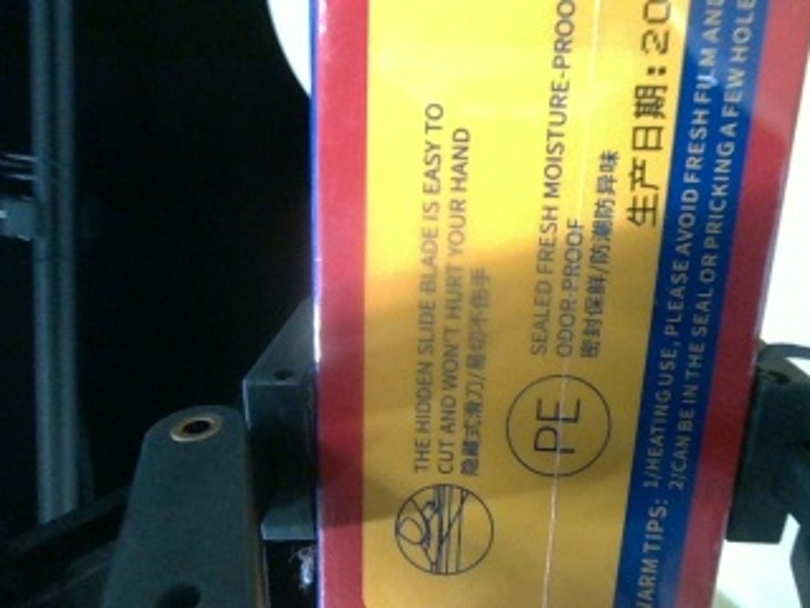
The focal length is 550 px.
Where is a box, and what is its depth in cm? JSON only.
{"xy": [553, 135], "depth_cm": 6.4}
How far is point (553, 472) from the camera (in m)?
0.07
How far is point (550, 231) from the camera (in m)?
0.07
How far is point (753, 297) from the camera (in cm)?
6.9
